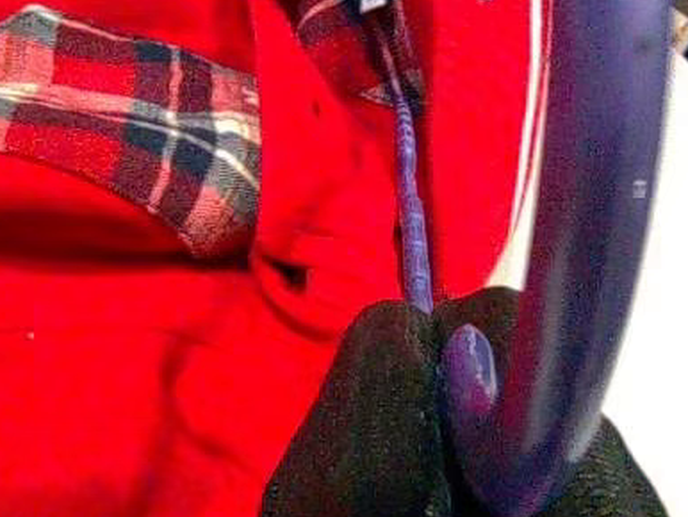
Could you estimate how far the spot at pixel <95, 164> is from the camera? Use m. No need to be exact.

0.17 m.

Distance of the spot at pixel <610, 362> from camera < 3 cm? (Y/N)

N.

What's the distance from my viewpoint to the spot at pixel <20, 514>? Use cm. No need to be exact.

14 cm.

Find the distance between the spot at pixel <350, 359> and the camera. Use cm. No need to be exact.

7 cm.

